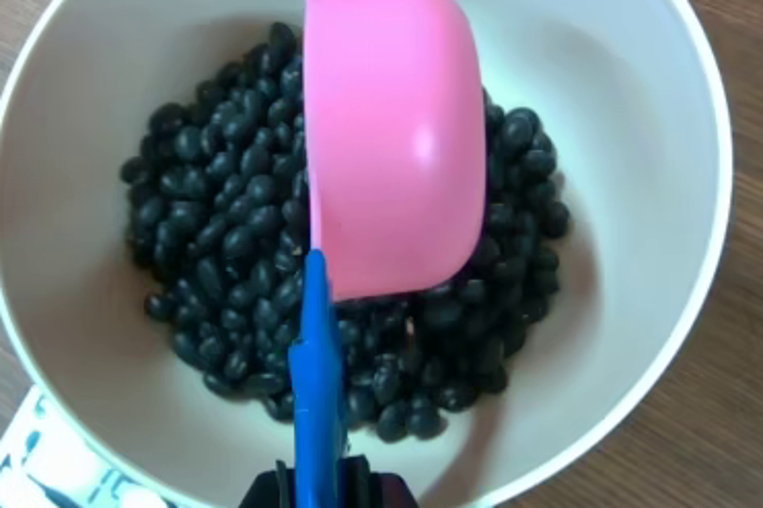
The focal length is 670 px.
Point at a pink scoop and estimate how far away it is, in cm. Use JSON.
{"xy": [393, 85], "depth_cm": 12.5}
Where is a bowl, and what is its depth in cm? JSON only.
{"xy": [595, 54], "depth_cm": 17.4}
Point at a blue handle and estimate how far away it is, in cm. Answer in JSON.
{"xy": [315, 363], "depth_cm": 9.1}
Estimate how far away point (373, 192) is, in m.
0.13
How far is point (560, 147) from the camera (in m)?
0.20
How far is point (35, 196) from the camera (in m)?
0.17
